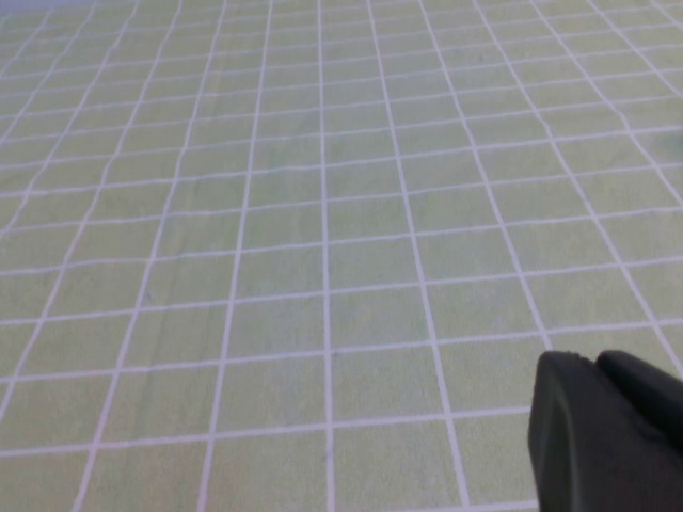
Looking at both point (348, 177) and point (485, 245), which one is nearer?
point (485, 245)

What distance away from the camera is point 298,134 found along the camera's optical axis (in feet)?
1.55

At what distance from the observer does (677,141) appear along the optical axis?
0.42m

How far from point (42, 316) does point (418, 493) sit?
0.735 ft

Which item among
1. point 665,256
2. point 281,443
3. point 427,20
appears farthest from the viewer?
point 427,20

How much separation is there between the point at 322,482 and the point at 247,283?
0.13 m

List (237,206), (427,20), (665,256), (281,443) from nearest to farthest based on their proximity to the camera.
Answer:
(281,443)
(665,256)
(237,206)
(427,20)

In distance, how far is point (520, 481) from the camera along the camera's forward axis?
0.26 m

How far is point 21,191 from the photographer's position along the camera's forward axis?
0.45 meters

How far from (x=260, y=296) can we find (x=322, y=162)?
0.13 meters

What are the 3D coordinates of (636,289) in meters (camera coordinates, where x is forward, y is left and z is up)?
(0.326, -0.150, -0.013)

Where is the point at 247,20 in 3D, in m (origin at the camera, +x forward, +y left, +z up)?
(0.653, 0.091, 0.246)

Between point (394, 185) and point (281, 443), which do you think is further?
point (394, 185)

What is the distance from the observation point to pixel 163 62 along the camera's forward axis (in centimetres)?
59.5

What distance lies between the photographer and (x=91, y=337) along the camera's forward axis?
33.7 cm

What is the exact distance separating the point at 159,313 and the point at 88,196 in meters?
0.14

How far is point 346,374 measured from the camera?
0.30 metres

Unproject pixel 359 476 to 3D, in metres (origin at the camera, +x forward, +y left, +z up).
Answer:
(0.264, -0.009, -0.087)

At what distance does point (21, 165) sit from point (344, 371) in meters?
0.32

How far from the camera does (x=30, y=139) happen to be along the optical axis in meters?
0.51

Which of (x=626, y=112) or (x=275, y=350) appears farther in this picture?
(x=626, y=112)

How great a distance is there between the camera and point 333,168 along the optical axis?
436 millimetres

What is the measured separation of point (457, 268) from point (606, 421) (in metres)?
0.27
